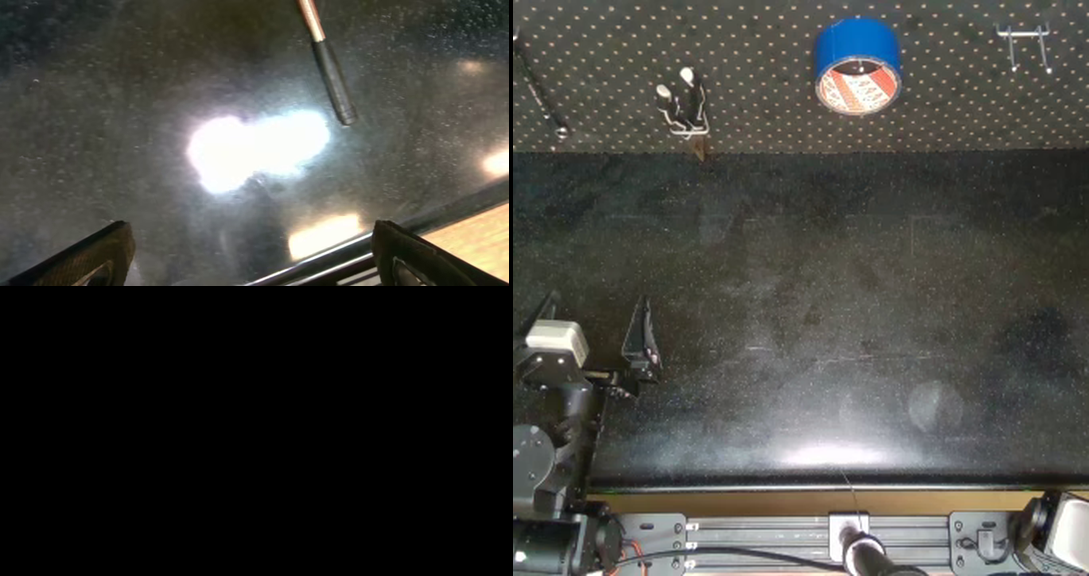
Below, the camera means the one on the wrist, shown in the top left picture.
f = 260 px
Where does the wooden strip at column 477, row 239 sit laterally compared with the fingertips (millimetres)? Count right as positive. 248
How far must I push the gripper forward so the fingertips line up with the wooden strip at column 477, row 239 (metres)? 0.136
